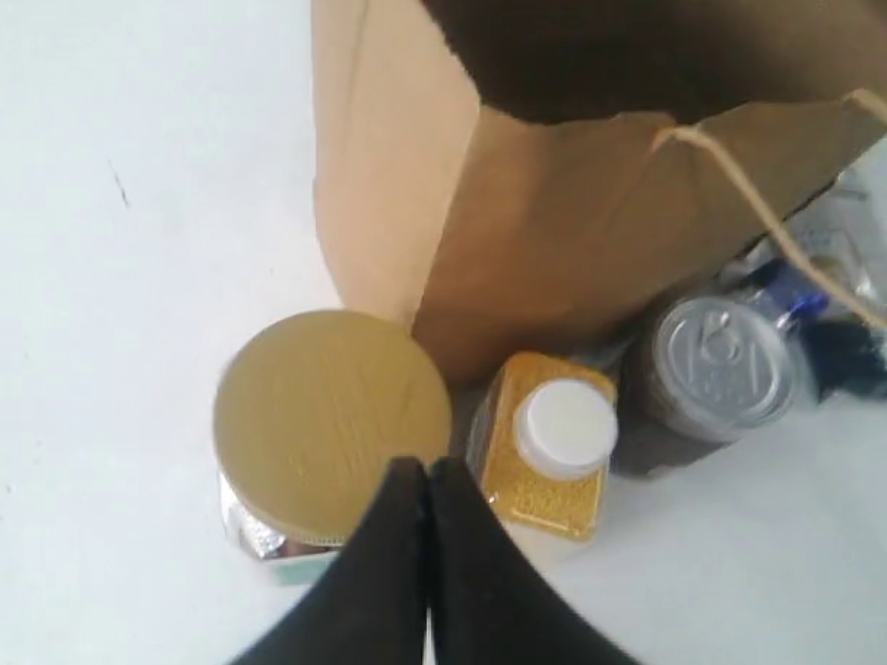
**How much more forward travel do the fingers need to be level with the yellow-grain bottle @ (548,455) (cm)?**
14.9 cm

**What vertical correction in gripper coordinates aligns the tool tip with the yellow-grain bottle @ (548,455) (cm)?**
8.0 cm down

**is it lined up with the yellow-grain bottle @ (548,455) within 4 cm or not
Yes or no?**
No

